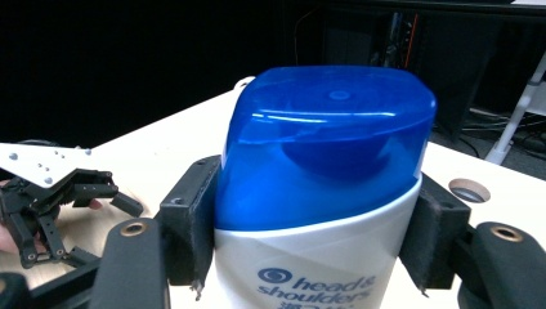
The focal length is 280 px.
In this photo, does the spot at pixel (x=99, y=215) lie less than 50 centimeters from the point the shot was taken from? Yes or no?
Yes
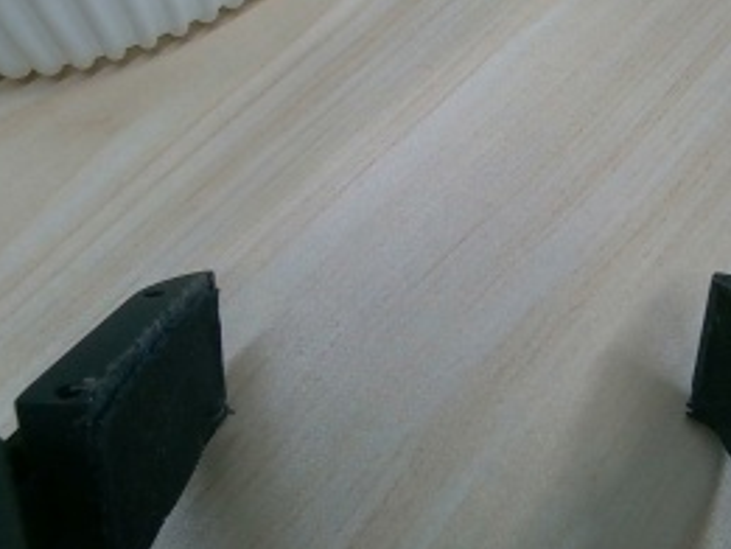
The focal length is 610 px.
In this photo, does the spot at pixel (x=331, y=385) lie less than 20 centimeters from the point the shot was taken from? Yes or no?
Yes
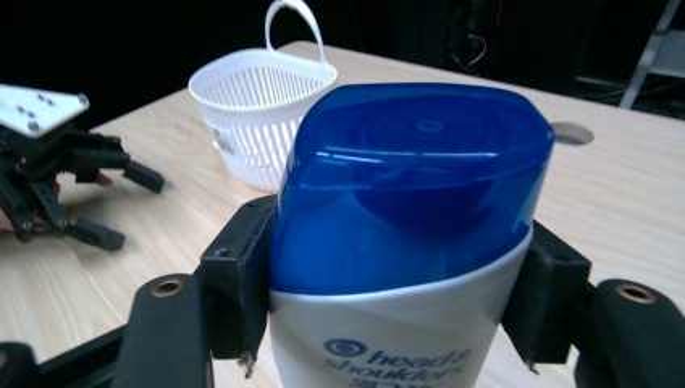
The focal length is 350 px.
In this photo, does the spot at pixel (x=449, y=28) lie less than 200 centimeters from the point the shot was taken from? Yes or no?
Yes
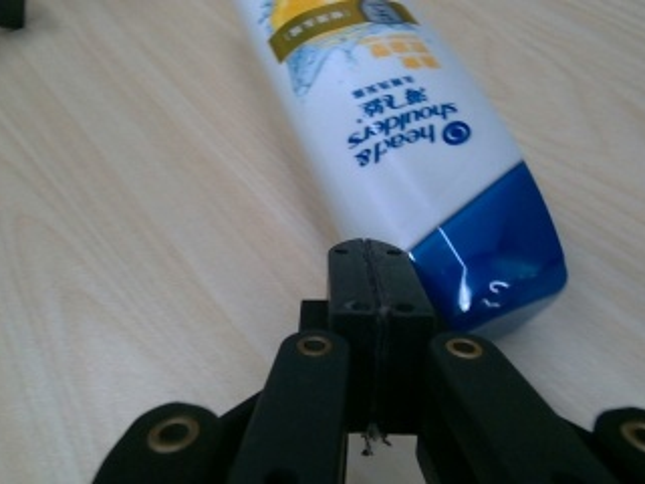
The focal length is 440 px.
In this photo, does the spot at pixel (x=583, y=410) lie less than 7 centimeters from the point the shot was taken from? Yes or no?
No
